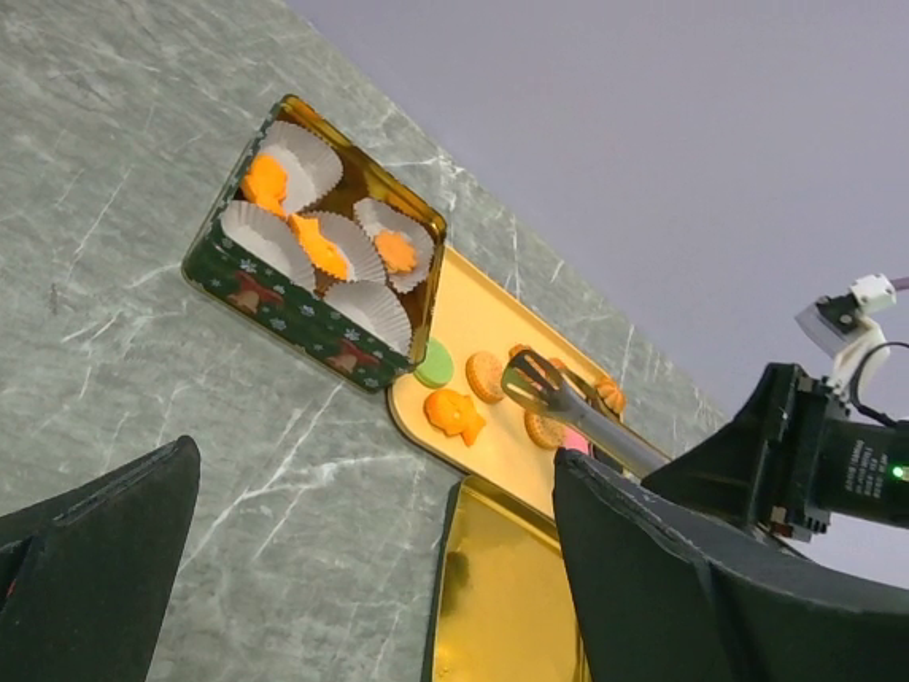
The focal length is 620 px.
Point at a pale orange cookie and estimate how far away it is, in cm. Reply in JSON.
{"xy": [483, 369], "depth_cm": 56.0}
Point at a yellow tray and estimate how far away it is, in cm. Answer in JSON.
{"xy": [504, 651], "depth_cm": 45.6}
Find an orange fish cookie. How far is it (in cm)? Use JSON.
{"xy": [452, 412], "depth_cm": 50.2}
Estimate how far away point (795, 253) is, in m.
0.73
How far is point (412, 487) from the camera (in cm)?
46.3
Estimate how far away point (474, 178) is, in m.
0.72
